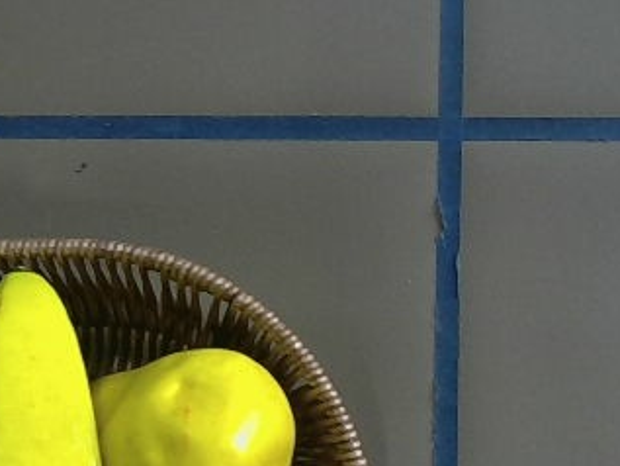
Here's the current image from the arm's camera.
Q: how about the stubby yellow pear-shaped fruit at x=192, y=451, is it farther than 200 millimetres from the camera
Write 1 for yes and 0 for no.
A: 1
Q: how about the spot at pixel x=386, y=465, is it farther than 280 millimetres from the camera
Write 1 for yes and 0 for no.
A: 1
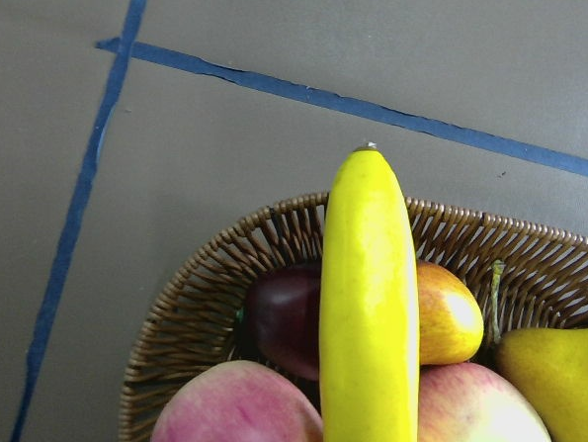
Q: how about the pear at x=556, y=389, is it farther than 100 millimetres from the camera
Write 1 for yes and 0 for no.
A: 1
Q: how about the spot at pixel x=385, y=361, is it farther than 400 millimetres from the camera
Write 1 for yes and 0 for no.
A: 0
